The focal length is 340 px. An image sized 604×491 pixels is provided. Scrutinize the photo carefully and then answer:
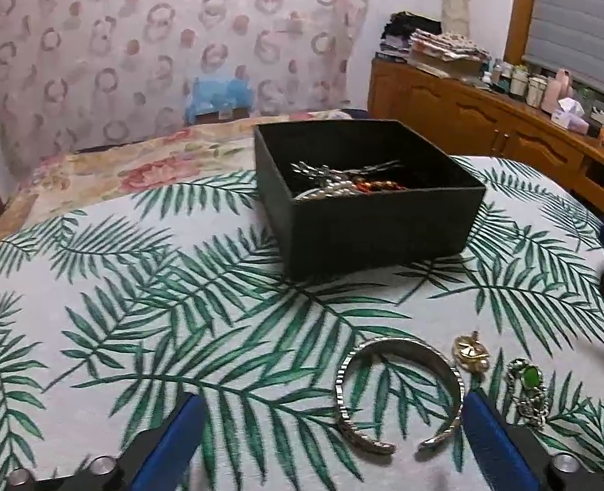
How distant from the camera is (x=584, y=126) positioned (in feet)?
3.19

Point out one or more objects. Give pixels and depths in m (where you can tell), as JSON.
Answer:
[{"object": "gold brooch", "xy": [472, 353], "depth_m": 0.158}, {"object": "black box", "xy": [379, 229], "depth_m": 0.191}, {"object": "silver cuff bracelet", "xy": [402, 348]}, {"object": "wooden dresser", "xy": [501, 124], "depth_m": 1.229}, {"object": "palm-leaf tablecloth", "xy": [114, 312], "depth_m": 0.181}]

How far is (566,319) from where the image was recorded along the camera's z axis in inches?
7.12

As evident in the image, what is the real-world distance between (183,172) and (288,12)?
1368 mm

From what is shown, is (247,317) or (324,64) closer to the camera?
(247,317)

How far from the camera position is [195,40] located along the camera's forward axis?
1636 mm

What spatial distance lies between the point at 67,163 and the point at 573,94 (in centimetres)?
213.7

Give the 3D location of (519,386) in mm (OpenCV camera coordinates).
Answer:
(117, 72, 144)

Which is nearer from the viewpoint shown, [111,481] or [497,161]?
[111,481]

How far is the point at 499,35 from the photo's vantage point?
4.780ft

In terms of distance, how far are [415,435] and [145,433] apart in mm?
112

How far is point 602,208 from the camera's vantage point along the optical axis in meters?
0.84

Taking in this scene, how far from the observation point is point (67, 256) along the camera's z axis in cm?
22.3

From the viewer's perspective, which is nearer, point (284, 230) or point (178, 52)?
point (284, 230)

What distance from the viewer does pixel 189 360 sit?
6.21 inches

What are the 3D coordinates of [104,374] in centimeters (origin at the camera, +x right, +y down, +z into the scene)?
(-10.5, 6.2, 14.7)

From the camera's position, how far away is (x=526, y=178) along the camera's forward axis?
366mm

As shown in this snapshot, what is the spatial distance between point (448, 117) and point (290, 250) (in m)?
1.67
